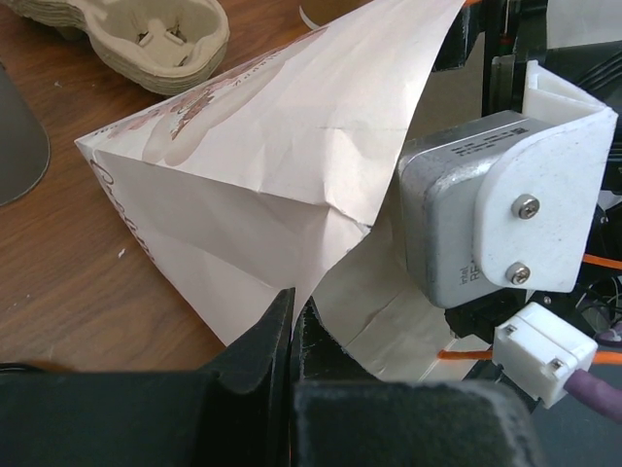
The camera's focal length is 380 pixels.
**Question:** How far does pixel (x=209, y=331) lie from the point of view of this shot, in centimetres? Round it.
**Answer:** 33

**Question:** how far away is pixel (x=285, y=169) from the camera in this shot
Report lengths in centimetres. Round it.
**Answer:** 11

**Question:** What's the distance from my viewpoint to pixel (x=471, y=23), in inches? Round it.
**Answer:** 5

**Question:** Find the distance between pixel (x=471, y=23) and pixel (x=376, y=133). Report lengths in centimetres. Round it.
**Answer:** 7

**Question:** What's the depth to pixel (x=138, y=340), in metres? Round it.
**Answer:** 0.31

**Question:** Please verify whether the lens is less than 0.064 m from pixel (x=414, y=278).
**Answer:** nope

